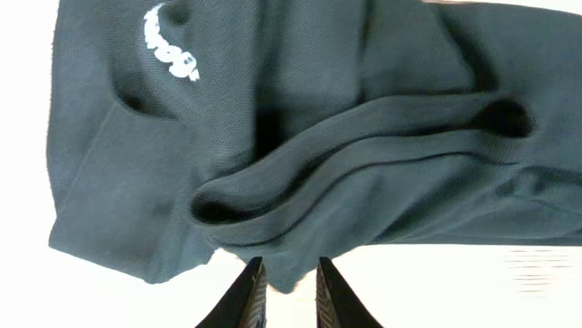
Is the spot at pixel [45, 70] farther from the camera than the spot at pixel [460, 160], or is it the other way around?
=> spot at pixel [460, 160]
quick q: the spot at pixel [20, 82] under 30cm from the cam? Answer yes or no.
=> yes
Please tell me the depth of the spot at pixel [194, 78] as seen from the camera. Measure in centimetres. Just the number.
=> 14.9
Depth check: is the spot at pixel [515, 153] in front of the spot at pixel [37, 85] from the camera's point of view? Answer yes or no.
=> no
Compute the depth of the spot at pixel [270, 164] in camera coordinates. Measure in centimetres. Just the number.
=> 16.2
